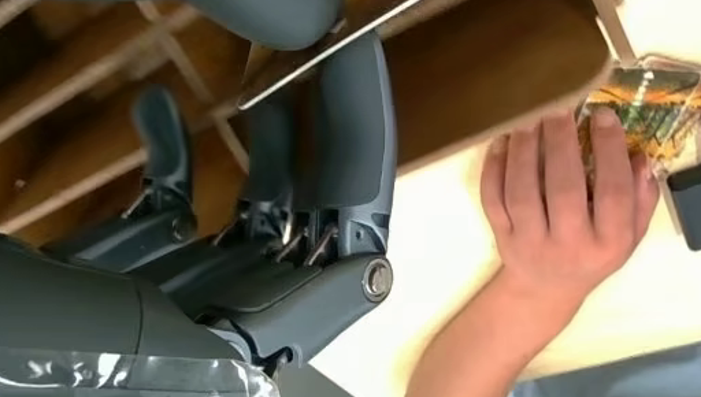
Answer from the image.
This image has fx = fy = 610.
[INFO] distance camera to the spot at pixel (421,247): 44 centimetres.
[INFO] the spot at pixel (700,274) depth: 45 centimetres.
[INFO] distance from camera to the spot at pixel (585,119): 35 centimetres.
[INFO] closer to camera (the spot at pixel (358,340) vs the spot at pixel (538,180)): The spot at pixel (538,180).
[INFO] the spot at pixel (655,34) observed depth: 31 centimetres.
[INFO] the spot at pixel (557,316) distance from lens: 42 centimetres.
[INFO] distance from the spot at pixel (655,34) to the spot at pixel (538,180): 10 centimetres.
